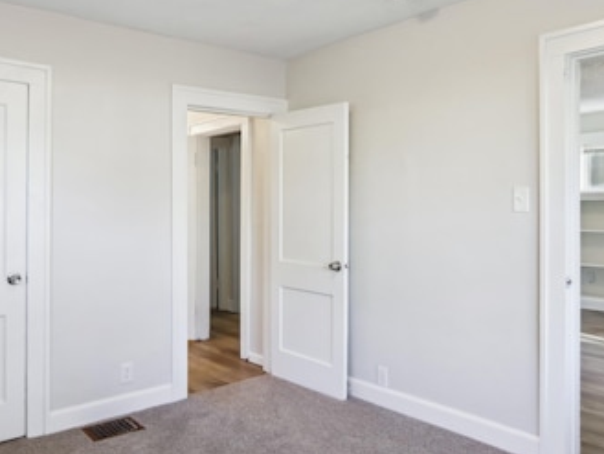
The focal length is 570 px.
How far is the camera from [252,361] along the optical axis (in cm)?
469

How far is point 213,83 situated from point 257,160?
878mm

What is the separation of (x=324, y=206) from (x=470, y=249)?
3.51 feet

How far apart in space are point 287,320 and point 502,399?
162cm

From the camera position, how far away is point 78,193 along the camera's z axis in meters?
3.31

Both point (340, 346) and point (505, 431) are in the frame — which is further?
point (340, 346)

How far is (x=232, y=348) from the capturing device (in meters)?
5.17

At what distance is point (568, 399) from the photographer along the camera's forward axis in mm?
2787

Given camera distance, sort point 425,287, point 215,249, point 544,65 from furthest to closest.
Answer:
1. point 215,249
2. point 425,287
3. point 544,65

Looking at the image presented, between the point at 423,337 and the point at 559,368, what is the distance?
2.69ft

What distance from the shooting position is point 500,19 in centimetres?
296

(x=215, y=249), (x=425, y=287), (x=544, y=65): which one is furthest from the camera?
(x=215, y=249)

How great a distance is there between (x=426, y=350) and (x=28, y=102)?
2690 millimetres

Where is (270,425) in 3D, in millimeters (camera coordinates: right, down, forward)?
(-184, 1153, 3344)

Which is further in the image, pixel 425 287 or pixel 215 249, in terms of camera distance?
pixel 215 249

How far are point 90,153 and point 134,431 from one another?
163cm

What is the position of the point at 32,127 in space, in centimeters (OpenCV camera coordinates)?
(-151, -56, 311)

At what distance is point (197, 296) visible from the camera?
17.7 ft

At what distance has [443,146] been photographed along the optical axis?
3.27 meters

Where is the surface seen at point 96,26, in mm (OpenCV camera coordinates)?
(-1244, -1212, 3356)

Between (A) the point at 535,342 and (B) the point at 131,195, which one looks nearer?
(A) the point at 535,342

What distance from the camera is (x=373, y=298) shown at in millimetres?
3722

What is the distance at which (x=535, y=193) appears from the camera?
9.37 feet
